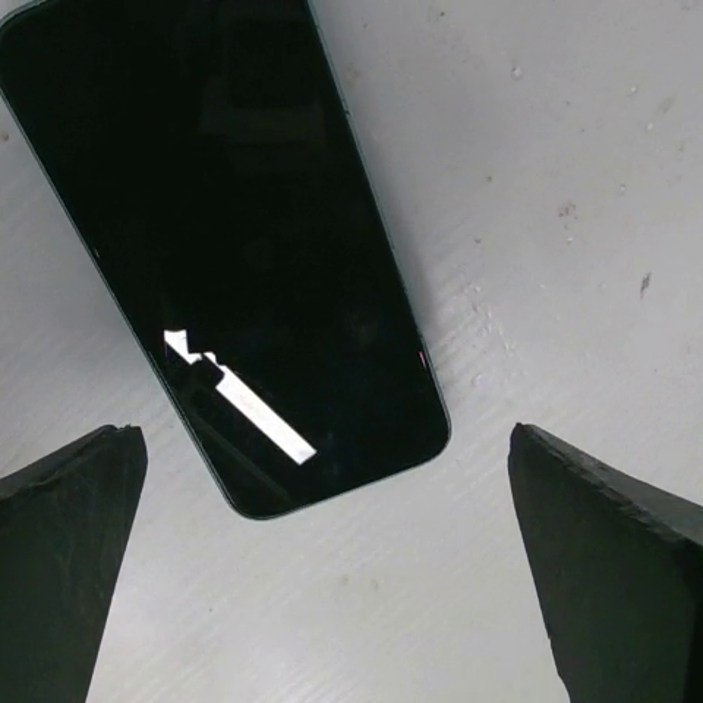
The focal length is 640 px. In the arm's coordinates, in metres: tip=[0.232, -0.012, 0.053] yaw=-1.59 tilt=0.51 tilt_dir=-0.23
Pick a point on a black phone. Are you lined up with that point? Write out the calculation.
Black phone: pixel (172, 95)
Going straight down, the gripper lands at: (311, 385)
Gap right in the picture ≈ -0.031 m
Gap up in the picture ≈ 0.074 m
Picture right, in the arm's axes = (cos(yaw), sin(yaw)) = (cos(-1.59), sin(-1.59)) = (-0.019, -1.000)
Picture up, in the arm's axes = (-sin(yaw), cos(yaw)) = (1.000, -0.019)
Move = gap right × picture right + gap up × picture up = -0.031 × (-0.019, -1.000) + 0.074 × (1.000, -0.019) = (0.075, 0.030) m
New position = tip + move = (0.232, -0.012) + (0.075, 0.030) = (0.307, 0.018) m
Length of the move = √(0.075² + 0.030²) = 0.081 m
Lined up (within 0.02 m)? 0.081 ≥ 0.02, so no
